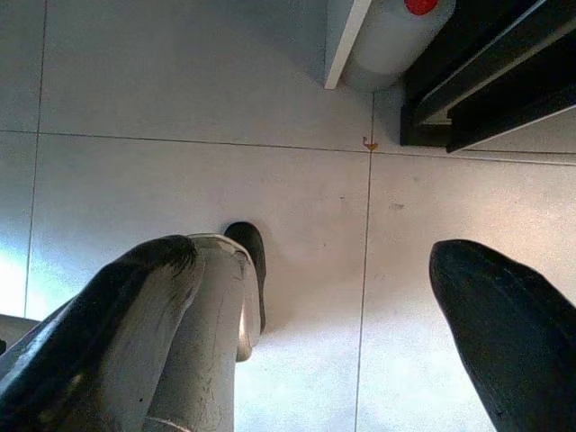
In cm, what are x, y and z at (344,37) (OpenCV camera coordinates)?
(6.9, -22.6, 44.6)

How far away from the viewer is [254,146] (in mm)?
634

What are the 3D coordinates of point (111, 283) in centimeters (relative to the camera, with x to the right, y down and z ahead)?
(-3.3, 1.2, 6.6)

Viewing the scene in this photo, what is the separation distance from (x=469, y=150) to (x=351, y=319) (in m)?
0.37

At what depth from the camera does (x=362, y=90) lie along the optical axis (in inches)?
24.47

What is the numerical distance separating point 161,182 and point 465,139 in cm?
49.8

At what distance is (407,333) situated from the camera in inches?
25.63

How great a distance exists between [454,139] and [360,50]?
0.19 meters

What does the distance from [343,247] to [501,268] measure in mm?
568

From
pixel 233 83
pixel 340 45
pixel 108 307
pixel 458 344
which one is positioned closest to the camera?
pixel 108 307

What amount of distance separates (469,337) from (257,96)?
0.61 m

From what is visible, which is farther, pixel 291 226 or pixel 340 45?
pixel 291 226

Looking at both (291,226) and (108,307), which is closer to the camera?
(108,307)

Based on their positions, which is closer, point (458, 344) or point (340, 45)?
point (458, 344)

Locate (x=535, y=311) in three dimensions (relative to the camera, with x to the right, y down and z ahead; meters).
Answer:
(0.044, 0.017, 0.064)

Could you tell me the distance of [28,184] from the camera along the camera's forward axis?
645mm

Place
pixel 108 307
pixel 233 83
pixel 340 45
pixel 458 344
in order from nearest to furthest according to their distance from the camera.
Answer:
pixel 108 307 < pixel 458 344 < pixel 340 45 < pixel 233 83

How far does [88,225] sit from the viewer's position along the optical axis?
0.65 metres

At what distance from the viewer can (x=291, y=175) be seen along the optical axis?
0.64m

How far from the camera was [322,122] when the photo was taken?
24.92 inches

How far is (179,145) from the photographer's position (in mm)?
635

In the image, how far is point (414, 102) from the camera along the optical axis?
0.55m

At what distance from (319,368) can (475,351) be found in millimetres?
625
